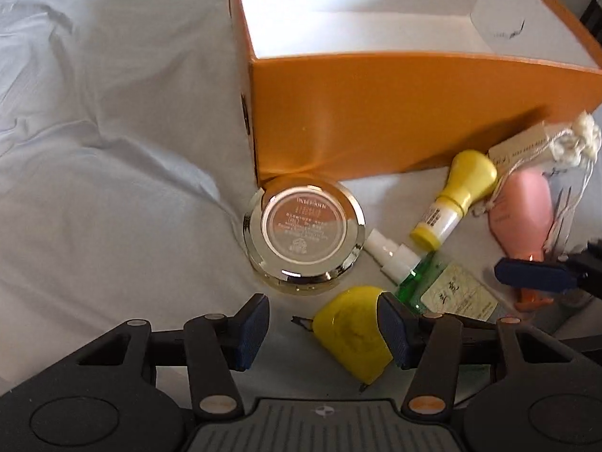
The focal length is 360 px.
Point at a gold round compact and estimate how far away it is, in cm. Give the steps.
Location: (306, 234)
Endpoints: (243, 226), (363, 240)
Size in the image = sqrt((363 - 243)^2 + (240 - 226)^2) = 121 px
Actual size ≈ 7.3 cm
Distance = focal length * actual size / size in the image = 360 * 7.3 / 121 = 21.7 cm
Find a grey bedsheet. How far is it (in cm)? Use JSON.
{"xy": [84, 113], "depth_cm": 25.1}
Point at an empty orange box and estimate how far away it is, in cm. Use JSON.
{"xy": [417, 108], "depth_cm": 19.3}
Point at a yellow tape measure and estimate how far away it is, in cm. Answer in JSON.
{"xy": [356, 342], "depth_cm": 19.3}
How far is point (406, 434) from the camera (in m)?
0.05
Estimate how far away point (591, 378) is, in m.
0.06
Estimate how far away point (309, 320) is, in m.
0.20
